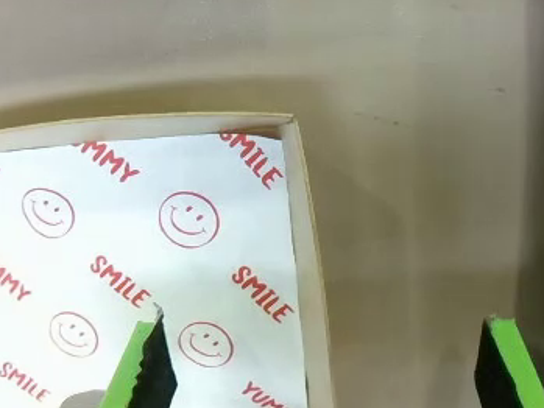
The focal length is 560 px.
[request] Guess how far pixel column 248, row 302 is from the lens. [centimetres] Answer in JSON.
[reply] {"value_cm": 17.2}
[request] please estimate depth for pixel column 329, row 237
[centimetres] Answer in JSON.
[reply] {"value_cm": 16.2}
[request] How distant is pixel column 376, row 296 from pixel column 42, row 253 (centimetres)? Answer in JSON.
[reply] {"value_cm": 10.7}
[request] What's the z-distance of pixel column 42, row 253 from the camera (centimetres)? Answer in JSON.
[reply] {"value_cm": 17.3}
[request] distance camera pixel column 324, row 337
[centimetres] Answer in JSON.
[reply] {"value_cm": 17.0}
